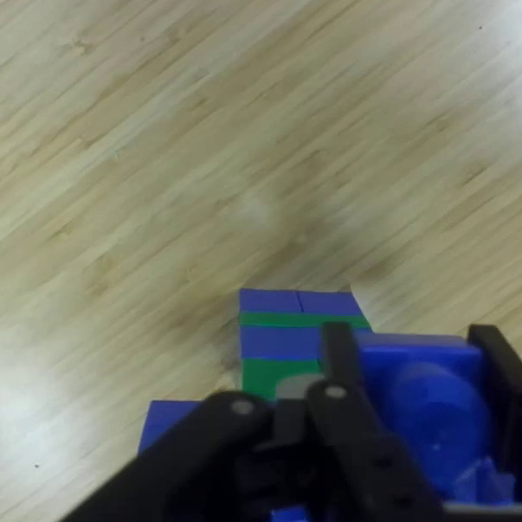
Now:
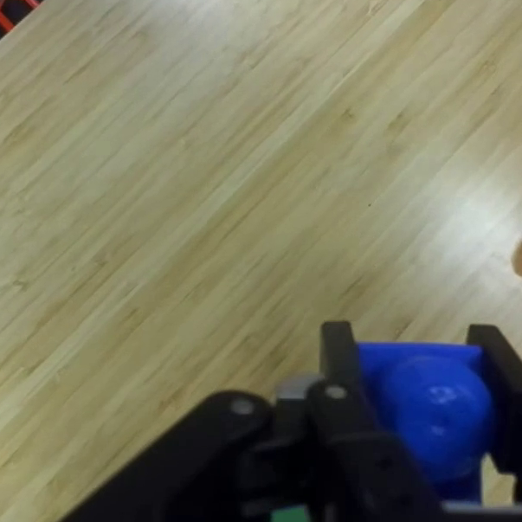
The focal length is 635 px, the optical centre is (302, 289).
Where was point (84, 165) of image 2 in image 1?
out of view
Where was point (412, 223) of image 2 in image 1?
[519, 59]
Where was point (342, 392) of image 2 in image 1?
on the gripper
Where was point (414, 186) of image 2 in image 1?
out of view
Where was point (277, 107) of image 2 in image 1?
out of view
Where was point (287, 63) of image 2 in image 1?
out of view
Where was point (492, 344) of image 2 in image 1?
on the gripper
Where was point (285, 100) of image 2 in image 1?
out of view
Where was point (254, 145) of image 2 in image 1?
out of view
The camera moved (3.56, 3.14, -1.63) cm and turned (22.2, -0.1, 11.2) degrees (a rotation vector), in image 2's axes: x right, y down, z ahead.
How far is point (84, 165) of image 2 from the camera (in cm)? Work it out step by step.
Match in image 1: out of view, so can't triangulate
Depth by eye ≈ 34.5 cm
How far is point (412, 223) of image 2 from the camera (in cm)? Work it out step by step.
Match in image 1: (519, 59)
Lens distortion: small
Without the rotation = (519, 59) rotated by (-22.2, 0.1, -11.2) degrees = (483, 278)
Disparity in x = 483 − 412 = 71 px
Pixels from centre = 483 − 302 = 181 px
Depth = (focal length × move right − pixels from centre × move ahead) / disparity = (635 × 3.56 − 181 × (-1.63)) / 71 = (2260.6 − (-295.03)) / 71 = 2555.63 / 71 = 36.0 cm
